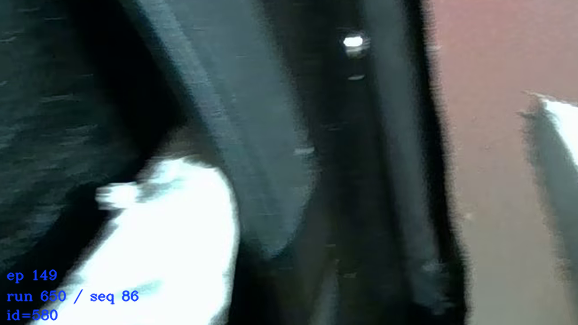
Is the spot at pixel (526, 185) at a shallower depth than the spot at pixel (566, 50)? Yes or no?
No
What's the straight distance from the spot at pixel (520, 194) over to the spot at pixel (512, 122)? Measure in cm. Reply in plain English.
Just about 5 cm.
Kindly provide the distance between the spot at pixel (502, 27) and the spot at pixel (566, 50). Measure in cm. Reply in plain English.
4 cm or so.
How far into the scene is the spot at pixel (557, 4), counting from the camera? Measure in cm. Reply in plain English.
That's 32 cm.
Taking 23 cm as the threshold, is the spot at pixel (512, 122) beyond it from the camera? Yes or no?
Yes
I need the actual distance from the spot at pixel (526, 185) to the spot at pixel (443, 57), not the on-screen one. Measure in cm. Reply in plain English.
My estimate is 11 cm.
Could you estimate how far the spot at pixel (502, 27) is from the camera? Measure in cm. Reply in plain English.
Roughly 35 cm.
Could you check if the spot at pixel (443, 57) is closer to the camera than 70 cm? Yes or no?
Yes
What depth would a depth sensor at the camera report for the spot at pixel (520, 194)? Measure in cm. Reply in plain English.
39 cm or so.
